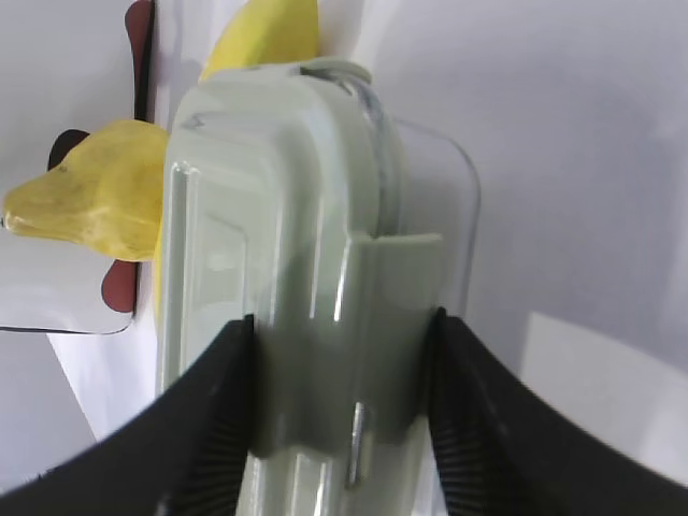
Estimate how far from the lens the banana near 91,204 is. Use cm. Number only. 25.4
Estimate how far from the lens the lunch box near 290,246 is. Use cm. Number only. 10.2
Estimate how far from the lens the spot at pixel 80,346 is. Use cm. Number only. 53.5
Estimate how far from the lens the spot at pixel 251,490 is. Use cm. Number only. 11.2
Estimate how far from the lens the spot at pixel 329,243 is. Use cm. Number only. 9.8
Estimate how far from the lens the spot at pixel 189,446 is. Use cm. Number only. 7.0
